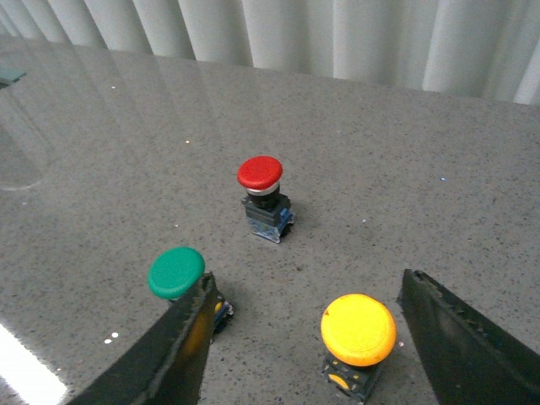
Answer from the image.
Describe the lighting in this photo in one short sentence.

The scene is evenly lit, with a bright glare in the lower left corner.

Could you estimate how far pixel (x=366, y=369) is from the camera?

around 19.0 cm

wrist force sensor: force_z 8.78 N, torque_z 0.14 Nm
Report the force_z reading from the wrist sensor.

8.78 N

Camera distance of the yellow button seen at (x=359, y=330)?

around 17.1 cm

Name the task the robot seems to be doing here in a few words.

picking up or pressing a button

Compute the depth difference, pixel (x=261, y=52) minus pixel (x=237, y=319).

around 31.6 cm

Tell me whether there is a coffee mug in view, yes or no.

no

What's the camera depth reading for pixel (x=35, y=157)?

around 49.2 cm

